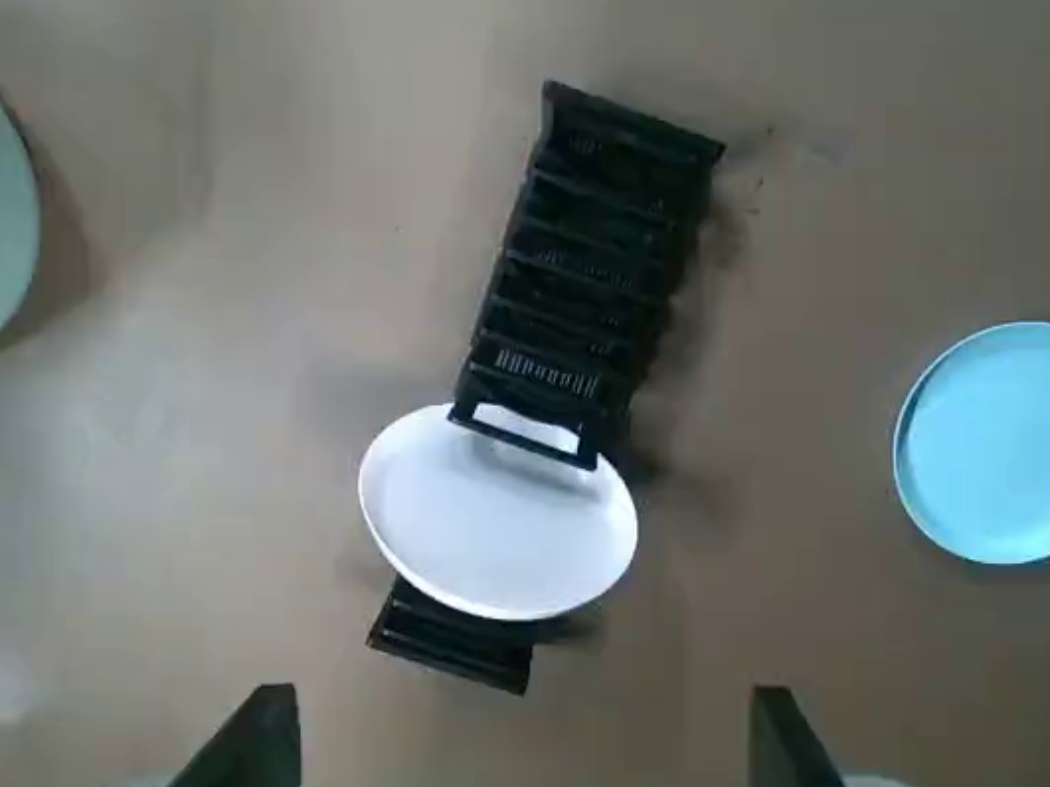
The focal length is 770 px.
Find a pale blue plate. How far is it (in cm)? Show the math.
Position in the image: (1019, 432)
Endpoints: (1019, 323), (1019, 562)
Size in the image = 562 - 323 = 239 px
Actual size ≈ 18.5 cm
Depth = focal length * actual size / size in the image = 770 * 18.5 / 239 = 59.6 cm
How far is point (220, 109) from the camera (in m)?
0.542
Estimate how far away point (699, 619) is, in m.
0.616
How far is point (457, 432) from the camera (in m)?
0.545
